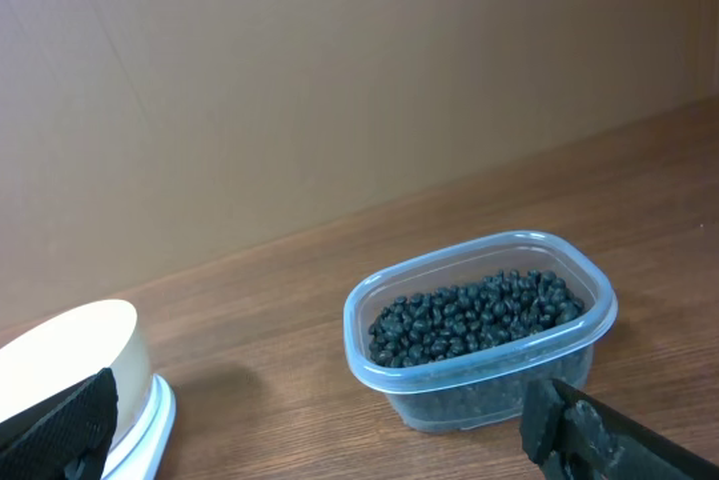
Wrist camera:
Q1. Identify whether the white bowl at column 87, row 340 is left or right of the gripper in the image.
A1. Left.

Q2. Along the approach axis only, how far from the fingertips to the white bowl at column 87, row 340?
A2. 25 cm.

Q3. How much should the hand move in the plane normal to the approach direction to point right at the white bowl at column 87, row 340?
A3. Left 23 cm, down 18 cm.

